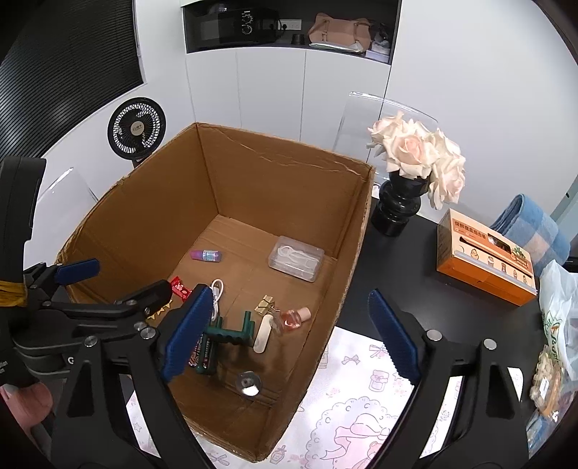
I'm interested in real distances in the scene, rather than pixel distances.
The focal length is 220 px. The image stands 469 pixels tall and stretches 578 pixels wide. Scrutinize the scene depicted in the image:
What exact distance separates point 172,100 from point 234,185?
133.1 centimetres

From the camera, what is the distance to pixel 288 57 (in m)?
0.912

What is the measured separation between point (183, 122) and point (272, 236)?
1.443 meters

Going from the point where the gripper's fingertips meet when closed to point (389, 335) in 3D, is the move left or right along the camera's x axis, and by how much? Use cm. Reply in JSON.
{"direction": "right", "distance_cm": 4.4}

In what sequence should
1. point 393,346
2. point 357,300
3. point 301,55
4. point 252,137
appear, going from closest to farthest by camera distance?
point 393,346
point 252,137
point 357,300
point 301,55

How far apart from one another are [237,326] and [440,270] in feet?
1.362

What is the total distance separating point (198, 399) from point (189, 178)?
0.349 meters

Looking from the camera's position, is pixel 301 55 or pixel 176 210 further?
pixel 301 55

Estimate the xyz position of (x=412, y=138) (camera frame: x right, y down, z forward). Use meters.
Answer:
(0.192, -0.141, 0.289)

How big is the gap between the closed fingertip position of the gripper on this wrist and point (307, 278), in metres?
0.242

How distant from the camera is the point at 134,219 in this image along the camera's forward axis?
252 mm

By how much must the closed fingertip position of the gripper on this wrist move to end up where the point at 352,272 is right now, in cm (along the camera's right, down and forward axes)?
(4.4, -0.5, 2.5)

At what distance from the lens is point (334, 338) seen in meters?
0.324

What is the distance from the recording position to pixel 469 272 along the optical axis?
35.3 cm

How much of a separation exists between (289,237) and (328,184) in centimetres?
15.5

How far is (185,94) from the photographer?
1.249 metres

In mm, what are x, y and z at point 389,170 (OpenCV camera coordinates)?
(159, -93, 319)

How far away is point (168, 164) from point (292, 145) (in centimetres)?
17.9

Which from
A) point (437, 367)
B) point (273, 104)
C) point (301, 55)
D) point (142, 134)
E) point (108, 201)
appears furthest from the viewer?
point (273, 104)

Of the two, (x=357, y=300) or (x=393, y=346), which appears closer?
(x=393, y=346)

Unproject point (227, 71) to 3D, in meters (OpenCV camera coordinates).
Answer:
(-0.377, -0.962, 1.070)

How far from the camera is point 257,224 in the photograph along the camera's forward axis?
42.6 centimetres

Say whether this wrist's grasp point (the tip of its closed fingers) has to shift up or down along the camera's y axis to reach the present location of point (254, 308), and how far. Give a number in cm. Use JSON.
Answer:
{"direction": "down", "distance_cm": 9.0}

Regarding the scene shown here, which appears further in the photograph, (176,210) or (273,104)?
(273,104)

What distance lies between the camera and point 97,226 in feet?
0.639

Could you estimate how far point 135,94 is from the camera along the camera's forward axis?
892 mm

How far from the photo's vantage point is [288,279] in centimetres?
37.3
